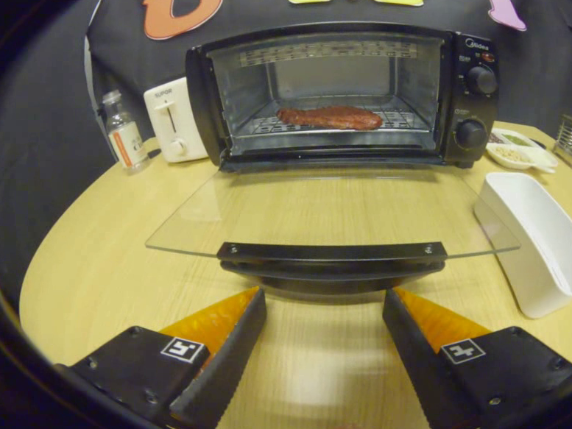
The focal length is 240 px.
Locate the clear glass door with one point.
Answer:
(330, 208)

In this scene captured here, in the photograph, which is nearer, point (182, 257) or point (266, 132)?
point (182, 257)

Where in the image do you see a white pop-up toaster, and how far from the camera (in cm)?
[174, 121], 32.2 cm

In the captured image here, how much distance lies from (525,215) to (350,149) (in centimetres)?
21.9

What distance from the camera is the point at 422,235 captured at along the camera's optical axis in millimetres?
183

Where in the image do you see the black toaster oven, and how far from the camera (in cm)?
[343, 96], 38.9 cm

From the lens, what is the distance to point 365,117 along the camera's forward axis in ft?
0.78

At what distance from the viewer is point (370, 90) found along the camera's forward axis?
0.37m

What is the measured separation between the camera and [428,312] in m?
0.10

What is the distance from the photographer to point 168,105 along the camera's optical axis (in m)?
0.30

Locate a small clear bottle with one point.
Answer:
[121, 131]

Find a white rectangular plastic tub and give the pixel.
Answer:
[543, 240]

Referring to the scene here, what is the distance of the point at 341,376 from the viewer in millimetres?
113

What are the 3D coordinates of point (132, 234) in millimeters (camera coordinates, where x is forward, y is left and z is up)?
(252, 199, -32)

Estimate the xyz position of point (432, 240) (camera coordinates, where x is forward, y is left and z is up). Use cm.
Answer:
(17.4, -12.4, -2.8)

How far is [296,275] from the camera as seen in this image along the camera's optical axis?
13.4 centimetres

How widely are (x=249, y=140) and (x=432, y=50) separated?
10.35 inches

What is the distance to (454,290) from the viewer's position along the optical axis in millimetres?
136

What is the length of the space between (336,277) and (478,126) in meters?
0.25

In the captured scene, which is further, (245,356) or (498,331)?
(245,356)

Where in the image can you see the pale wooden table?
(95, 270)

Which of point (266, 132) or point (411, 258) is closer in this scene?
point (411, 258)

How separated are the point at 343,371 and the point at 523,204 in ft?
0.79
